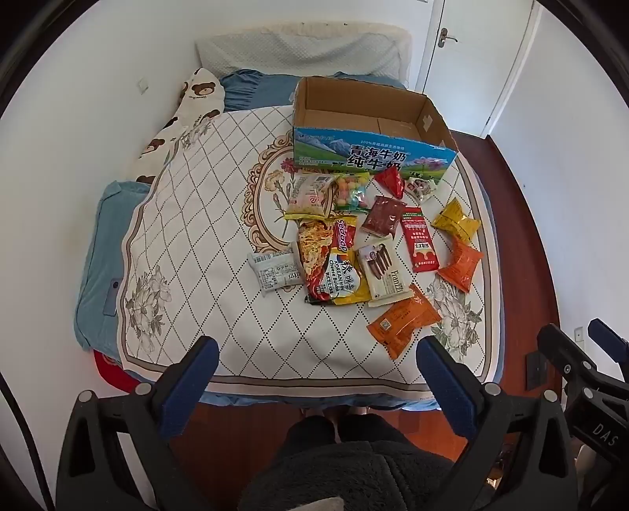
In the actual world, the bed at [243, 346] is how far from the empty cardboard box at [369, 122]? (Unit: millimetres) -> 526 mm
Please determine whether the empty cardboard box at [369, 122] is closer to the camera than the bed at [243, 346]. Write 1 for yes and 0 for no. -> 0
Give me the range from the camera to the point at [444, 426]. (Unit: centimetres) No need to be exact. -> 75 cm
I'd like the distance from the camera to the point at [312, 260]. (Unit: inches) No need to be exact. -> 14 in
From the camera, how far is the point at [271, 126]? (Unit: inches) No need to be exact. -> 18 in
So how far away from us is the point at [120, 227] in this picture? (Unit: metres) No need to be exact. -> 0.68 m
